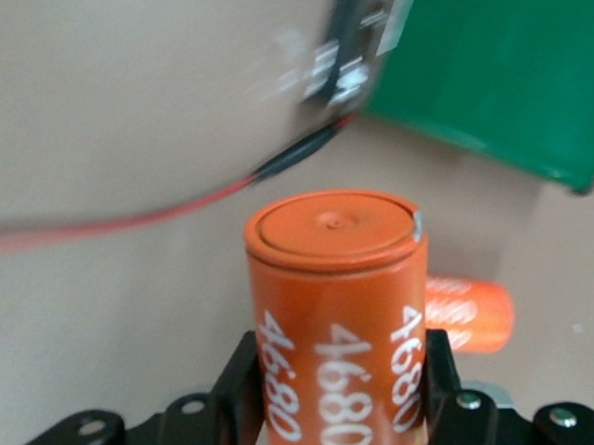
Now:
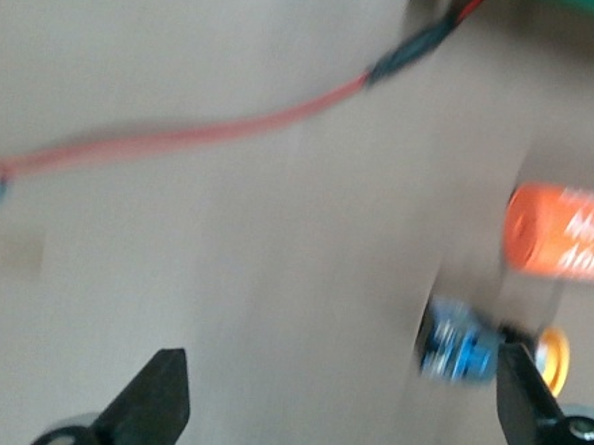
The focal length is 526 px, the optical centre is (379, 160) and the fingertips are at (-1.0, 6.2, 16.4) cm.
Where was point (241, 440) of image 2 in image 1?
out of view
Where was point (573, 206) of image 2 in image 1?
[429, 293]
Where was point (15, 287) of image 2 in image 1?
out of view
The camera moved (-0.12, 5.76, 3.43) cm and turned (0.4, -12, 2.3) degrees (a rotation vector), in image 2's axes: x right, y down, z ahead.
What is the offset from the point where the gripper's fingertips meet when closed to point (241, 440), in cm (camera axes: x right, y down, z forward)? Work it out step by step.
Match in image 1: out of view, so can't triangulate
Depth ≈ 29.6 cm
Right of the camera = (x - centre x) · depth / focal length = (241 - 379) · 29.6 / 526 = -7.8 cm
Down from the camera = (y - centre y) · depth / focal length = (440 - 160) · 29.6 / 526 = 15.8 cm
Offset = (right, down, depth) - fingertips = (-7.8, 15.8, 29.6) - (-1.0, 6.2, 16.4) = (-6.8, 9.6, 13.2) cm
Would closing now pinch that exact spot? no
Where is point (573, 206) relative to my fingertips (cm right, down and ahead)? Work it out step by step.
Match in image 1: (429, 293)
Lens distortion: small
Corrected for the turn = (429, 293) rotated by (-0.4, 12, -2.3) degrees = (550, 298)
Parallax in y = 298 - 206 = 92 px
Pixels from centre = 298 - 160 = 138 px
Depth = (focal length · move down - pixels from centre · move ahead) / parallax = (526 · 5.76 - 138 · 3.43) / 92 = (3029.76 - 473.34) / 92 = 2556.42 / 92 = 27.8 cm
Right of the camera = (x - centre x) · depth / focal length = (573 - 379) · 27.8 / 526 = 10.3 cm
Down from the camera = (y - centre y) · depth / focal length = (206 - 160) · 27.8 / 526 = 2.4 cm
Offset = (right, down, depth) - fingertips = (10.3, 2.4, 27.8) - (-1.0, 6.2, 16.4) = (11.3, -3.8, 11.4) cm
Would closing now pinch that exact spot? no
